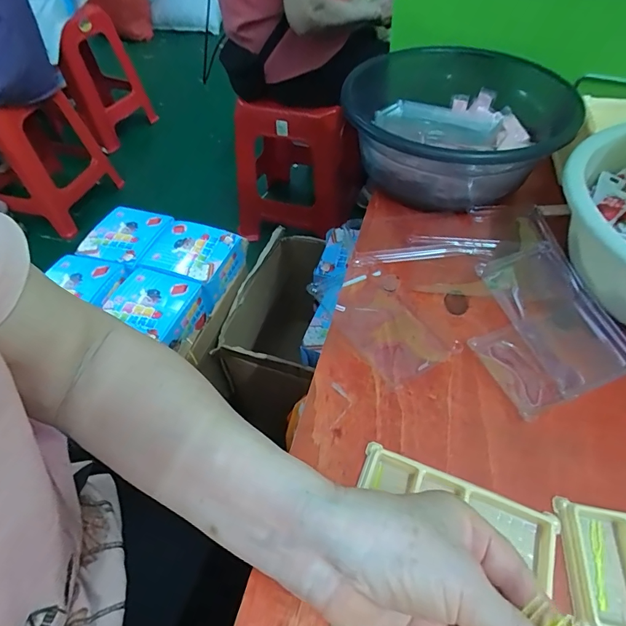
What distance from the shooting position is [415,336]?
0.387 meters

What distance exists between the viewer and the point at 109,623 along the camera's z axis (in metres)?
0.307

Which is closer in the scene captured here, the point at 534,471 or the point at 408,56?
the point at 534,471

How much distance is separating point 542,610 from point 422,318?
0.804 ft

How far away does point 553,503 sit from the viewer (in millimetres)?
291

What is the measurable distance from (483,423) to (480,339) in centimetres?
7.6

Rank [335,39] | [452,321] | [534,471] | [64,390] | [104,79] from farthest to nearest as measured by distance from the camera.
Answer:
1. [104,79]
2. [335,39]
3. [452,321]
4. [534,471]
5. [64,390]

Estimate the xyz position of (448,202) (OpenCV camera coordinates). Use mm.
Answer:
(158, -129, 470)

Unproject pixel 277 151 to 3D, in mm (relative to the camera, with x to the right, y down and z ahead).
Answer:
(-140, -641, 1597)

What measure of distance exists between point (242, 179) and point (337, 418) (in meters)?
1.121

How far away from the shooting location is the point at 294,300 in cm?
112.1

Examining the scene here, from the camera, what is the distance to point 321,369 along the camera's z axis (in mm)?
366

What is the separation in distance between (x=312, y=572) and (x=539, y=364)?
0.921 ft

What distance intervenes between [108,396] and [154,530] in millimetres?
283

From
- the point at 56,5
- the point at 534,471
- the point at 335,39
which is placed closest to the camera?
the point at 534,471

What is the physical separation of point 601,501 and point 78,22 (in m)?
2.195

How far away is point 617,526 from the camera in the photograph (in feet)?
0.910

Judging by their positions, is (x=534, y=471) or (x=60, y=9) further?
(x=60, y=9)

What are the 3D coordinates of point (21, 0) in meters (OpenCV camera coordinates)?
(-0.834, -0.896, 1.151)

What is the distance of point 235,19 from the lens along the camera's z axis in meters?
0.926

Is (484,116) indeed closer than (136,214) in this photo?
Yes

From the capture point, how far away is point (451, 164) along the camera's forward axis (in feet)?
1.326

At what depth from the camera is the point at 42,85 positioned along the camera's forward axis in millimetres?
1196
